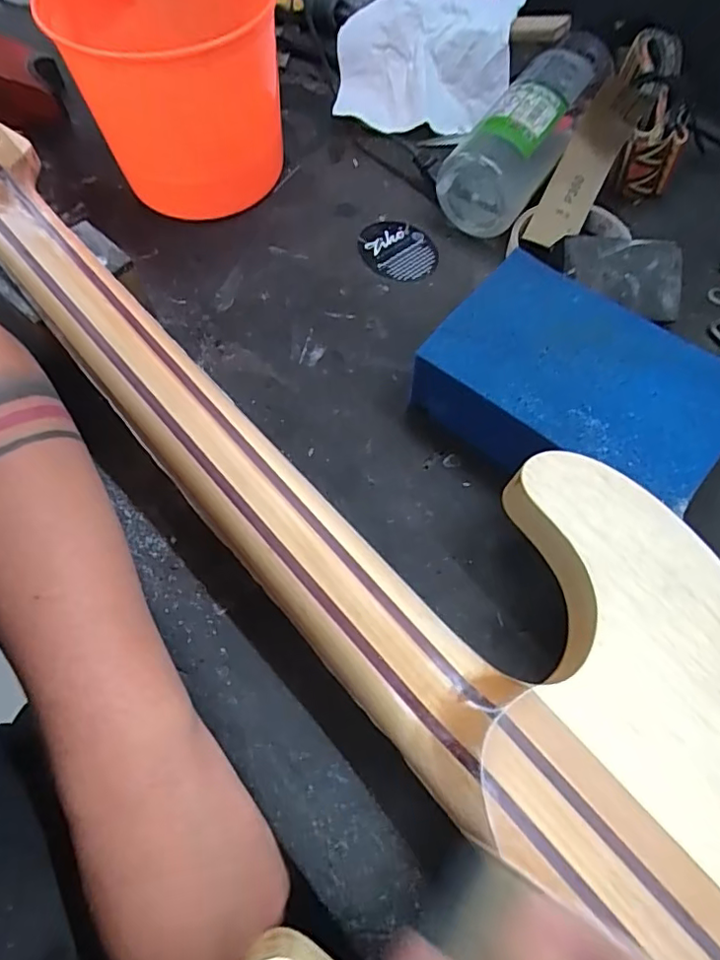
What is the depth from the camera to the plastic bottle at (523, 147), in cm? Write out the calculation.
Opposite edges: (594, 35), (453, 226)
Physical size across the view ≈ 17.9 cm
Size in pixels = √((594 − 453)² + (226 − 35)²) = 237 px
Focal length ≈ 570 px
Distance = focal length × physical size / size in pixels = 570 × 17.9 / 237 = 43.1 cm
